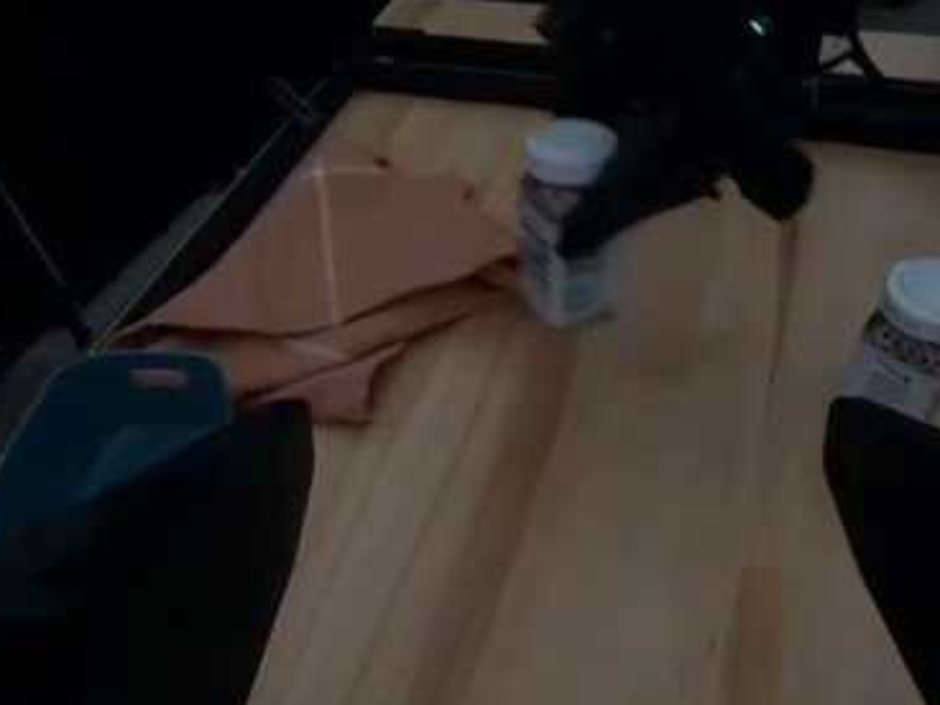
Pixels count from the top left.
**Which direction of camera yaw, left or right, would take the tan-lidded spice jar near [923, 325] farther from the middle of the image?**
left

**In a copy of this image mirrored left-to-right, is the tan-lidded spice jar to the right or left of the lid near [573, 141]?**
left

